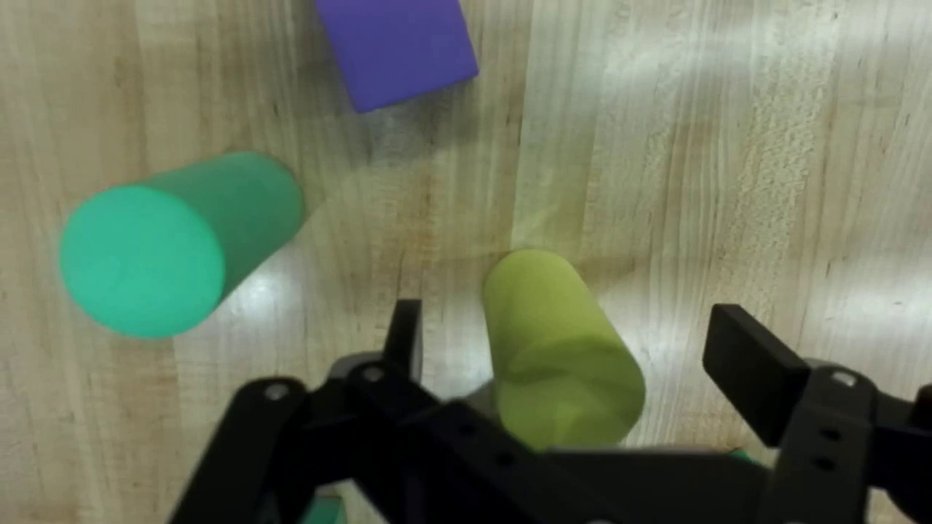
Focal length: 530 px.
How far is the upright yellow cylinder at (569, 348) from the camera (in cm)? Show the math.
True span ≈ 3.5 cm
Endpoints: (491, 357), (623, 342)
Apparent span = √((623 − 491)² + (357 − 342)²) = 133 px
Depth = focal length × true span ÷ apparent span = 530 × 3.5 ÷ 133 = 13.9 cm
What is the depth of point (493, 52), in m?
0.185
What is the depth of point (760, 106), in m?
0.190
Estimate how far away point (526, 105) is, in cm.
19.0
